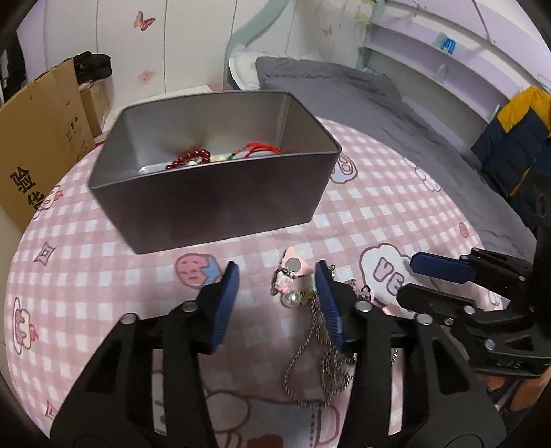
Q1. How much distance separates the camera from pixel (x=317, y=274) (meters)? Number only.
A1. 0.111

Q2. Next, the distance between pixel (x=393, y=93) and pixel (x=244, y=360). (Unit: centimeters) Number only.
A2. 165.8

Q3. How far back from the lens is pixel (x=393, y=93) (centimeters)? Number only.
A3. 118.3

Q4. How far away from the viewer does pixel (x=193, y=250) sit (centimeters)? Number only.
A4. 13.4

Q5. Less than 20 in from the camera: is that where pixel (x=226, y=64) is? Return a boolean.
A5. false

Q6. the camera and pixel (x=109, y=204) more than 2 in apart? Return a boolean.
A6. true

